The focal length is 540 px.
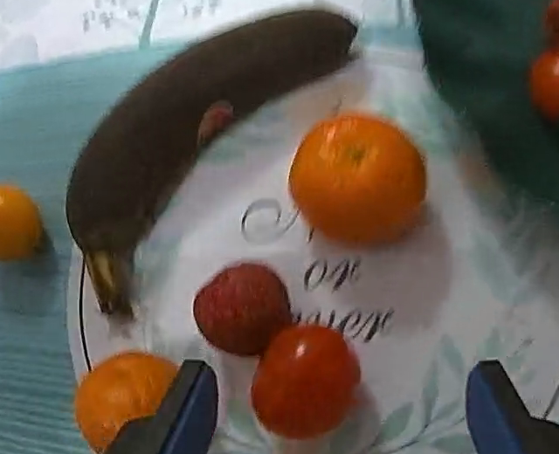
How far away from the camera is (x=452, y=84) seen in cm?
18.5

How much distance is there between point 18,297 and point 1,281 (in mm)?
14

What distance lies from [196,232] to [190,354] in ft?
0.155

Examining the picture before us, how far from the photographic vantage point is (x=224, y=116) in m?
0.212

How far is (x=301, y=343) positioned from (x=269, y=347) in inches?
0.48

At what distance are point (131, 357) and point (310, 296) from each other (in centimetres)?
6.6

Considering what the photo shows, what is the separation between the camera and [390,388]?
0.558 feet

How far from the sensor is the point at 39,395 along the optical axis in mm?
194

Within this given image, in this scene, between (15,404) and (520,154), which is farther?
(15,404)

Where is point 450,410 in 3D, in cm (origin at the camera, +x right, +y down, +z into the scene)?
(5.6, 6.1, 16.3)

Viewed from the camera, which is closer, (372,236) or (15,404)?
(372,236)

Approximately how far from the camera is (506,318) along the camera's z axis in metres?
0.171

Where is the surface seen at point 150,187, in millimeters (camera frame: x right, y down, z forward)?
(-50, -15, 203)

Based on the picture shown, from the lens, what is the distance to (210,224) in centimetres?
20.7

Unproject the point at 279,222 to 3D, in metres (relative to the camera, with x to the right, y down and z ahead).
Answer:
(0.000, -0.002, 0.201)

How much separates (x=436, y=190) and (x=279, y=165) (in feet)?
0.205

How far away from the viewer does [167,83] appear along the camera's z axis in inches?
7.89

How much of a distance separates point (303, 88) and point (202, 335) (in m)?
0.113

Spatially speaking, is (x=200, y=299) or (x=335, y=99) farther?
(x=335, y=99)

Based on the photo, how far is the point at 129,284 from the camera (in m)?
0.202

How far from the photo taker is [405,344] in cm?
17.5
